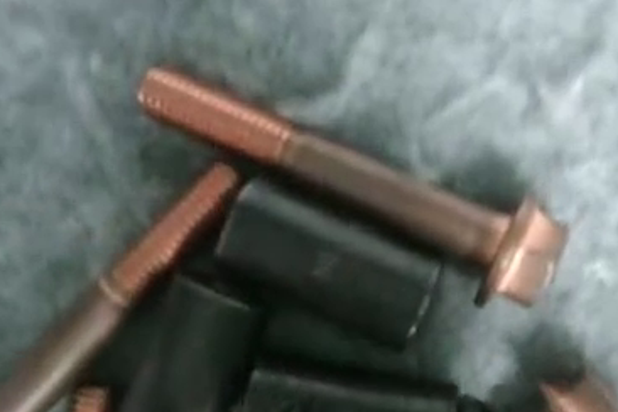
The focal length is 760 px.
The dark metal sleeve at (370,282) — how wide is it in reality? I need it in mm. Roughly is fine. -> 14 mm
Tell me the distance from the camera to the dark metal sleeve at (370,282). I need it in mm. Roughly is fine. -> 110 mm
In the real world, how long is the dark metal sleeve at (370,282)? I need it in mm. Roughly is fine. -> 32 mm
